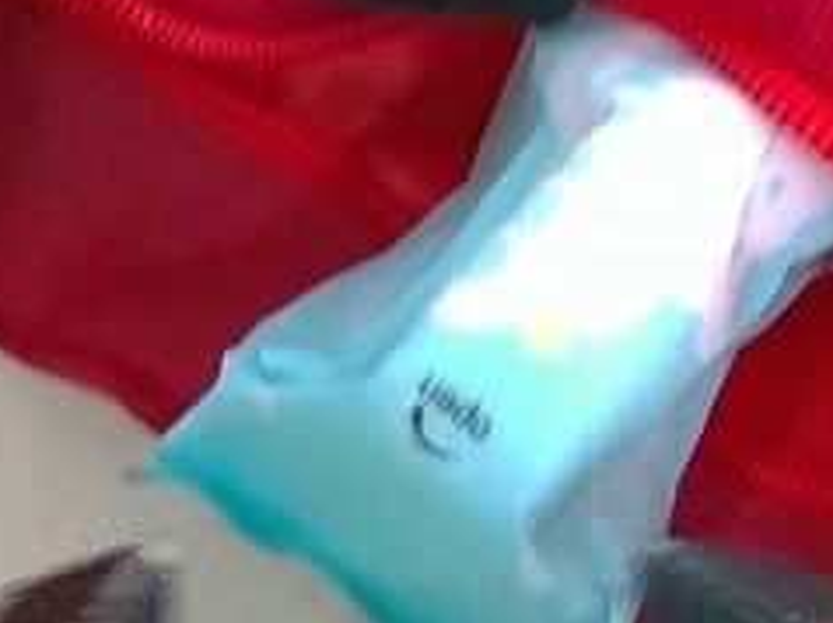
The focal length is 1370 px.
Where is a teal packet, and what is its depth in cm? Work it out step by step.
Location: (460, 428)
Endpoints: (347, 594), (761, 115)
Span in pixels = √((761 - 347)² + (594 - 115)²) = 633 px
Physical span ≈ 5.2 cm
Distance from the camera = focal length · physical span / span in pixels = 1370 · 5.2 / 633 = 11.3 cm
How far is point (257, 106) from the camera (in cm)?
15.8
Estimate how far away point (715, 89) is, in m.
0.11
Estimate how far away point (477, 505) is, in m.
0.10
